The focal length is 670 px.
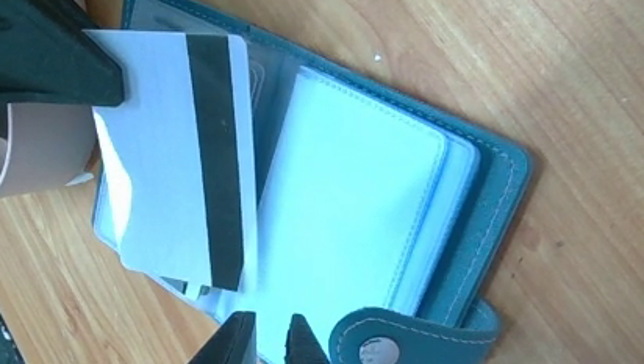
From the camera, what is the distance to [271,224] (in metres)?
0.211

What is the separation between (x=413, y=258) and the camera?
18.2 cm

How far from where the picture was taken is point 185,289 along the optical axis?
237 millimetres

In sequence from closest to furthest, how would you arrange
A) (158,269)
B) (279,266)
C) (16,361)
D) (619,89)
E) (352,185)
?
(619,89), (352,185), (279,266), (158,269), (16,361)

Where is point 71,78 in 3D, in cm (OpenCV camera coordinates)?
(-7.4, -3.0, 19.8)

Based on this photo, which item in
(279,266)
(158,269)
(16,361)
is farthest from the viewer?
(16,361)

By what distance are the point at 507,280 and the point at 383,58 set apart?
70 millimetres

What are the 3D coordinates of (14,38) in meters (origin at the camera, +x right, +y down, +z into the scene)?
(-0.089, -0.041, 0.193)

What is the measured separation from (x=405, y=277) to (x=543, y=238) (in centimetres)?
3.7

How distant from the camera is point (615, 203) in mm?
160

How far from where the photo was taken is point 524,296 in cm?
17.5

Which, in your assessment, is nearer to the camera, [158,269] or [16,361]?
[158,269]

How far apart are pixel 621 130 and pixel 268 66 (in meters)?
0.100

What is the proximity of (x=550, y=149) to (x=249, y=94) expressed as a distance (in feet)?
0.279

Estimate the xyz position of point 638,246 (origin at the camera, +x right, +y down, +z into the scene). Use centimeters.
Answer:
(7.3, 1.5, 15.8)

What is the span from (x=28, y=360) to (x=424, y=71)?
264 mm

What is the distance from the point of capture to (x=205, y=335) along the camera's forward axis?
0.251 m

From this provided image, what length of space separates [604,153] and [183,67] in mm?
115

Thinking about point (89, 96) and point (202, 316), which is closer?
point (89, 96)

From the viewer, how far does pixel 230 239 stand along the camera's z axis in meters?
0.217

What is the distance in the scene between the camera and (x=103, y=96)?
0.201 m

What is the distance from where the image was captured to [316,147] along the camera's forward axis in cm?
19.8

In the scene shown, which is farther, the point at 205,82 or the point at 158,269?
the point at 158,269
